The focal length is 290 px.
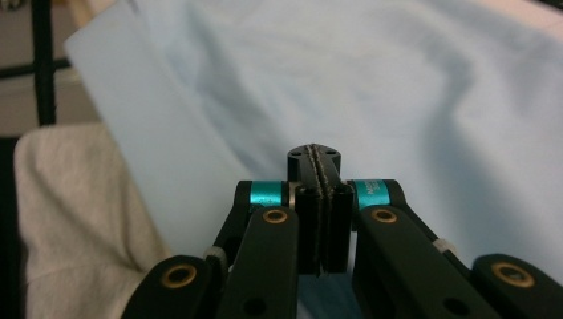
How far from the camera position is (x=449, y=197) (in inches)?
6.02

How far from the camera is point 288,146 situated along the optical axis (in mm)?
171

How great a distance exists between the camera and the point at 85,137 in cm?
23.8

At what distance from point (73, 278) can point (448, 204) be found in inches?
8.74

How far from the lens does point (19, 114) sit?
96.7 cm

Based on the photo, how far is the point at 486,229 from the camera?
141 mm

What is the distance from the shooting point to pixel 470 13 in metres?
0.308

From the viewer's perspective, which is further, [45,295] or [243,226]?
[45,295]

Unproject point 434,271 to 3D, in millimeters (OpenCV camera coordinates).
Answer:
(28, 21, 52)

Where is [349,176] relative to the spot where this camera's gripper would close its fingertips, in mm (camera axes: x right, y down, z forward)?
(29, 3, 49)

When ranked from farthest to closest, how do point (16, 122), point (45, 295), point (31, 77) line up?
point (31, 77), point (16, 122), point (45, 295)

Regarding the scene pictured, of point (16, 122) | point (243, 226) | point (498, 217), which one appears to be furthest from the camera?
point (16, 122)

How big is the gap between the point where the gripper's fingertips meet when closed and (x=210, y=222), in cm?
5.2

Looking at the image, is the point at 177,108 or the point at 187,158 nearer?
the point at 187,158

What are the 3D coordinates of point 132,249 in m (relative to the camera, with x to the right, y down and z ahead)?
(-0.107, 0.065, 0.205)

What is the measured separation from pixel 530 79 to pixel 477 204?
0.566 ft

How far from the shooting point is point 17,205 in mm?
189

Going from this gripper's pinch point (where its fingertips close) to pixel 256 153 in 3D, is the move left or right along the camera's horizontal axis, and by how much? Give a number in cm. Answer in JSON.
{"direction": "left", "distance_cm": 2.3}

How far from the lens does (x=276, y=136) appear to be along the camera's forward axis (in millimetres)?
176

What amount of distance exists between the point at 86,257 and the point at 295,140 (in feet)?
0.512

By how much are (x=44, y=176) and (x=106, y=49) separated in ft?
0.343

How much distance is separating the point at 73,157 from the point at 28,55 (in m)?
1.470

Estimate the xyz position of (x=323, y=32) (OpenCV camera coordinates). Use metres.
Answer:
(0.039, -0.118, 0.269)

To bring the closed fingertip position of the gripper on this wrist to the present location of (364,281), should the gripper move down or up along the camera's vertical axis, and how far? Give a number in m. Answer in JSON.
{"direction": "down", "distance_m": 0.023}

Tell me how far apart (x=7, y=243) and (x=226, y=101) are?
0.519 ft

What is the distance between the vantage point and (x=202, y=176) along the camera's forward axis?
0.147 m
